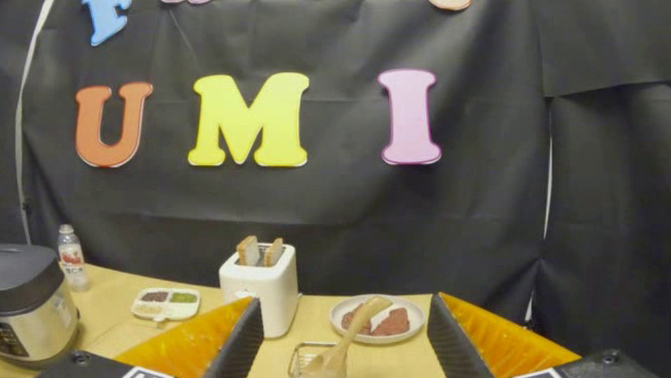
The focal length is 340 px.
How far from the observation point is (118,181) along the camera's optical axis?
0.884 meters

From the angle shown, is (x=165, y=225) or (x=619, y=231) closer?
(x=619, y=231)

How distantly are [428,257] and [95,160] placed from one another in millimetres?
1093

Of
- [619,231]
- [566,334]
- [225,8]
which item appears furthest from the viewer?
[225,8]

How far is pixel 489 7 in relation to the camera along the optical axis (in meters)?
0.842

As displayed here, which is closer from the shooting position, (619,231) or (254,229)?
(619,231)

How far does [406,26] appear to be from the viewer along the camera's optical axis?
883mm

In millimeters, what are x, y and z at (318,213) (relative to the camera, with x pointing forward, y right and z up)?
(914, -47, -77)

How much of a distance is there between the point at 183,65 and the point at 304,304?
0.866 meters

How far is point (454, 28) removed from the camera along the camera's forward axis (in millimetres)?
866

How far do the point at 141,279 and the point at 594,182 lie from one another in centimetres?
127.6

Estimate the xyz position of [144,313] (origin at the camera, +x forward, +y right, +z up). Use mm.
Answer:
(597, -422, -317)

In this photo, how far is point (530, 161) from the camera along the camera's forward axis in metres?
0.878

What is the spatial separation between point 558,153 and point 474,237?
38.7 centimetres

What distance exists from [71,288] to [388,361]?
0.792 m

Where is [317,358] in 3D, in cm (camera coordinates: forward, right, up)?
(40.9, -2.6, -27.0)

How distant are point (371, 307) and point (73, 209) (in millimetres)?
1011

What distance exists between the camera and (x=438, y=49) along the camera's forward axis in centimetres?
87.1

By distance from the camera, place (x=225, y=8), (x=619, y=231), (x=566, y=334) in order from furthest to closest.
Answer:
1. (x=225, y=8)
2. (x=566, y=334)
3. (x=619, y=231)

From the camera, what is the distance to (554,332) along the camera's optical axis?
2.483ft

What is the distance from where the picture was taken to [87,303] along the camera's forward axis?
1.945ft

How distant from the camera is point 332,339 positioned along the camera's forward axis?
0.598 m

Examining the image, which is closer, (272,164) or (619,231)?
(619,231)
